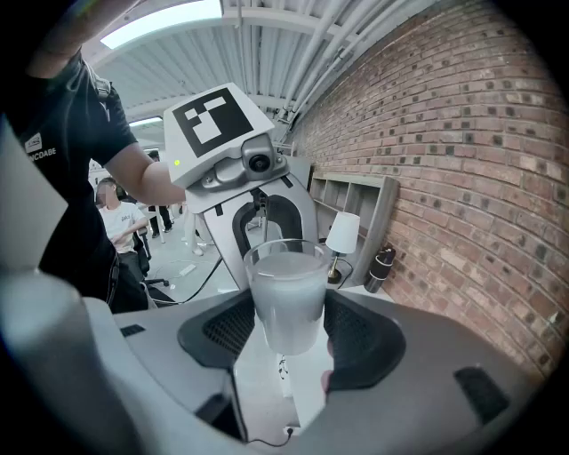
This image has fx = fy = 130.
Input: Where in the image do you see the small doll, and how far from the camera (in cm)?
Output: The camera can't see the small doll from here.
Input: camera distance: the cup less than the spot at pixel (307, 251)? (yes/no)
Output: yes
